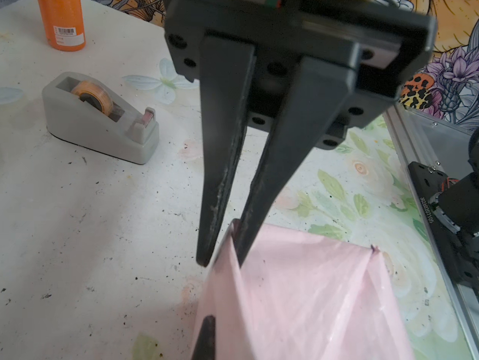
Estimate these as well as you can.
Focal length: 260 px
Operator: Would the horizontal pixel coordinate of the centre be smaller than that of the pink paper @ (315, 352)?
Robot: yes
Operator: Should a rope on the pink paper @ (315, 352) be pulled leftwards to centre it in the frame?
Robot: yes
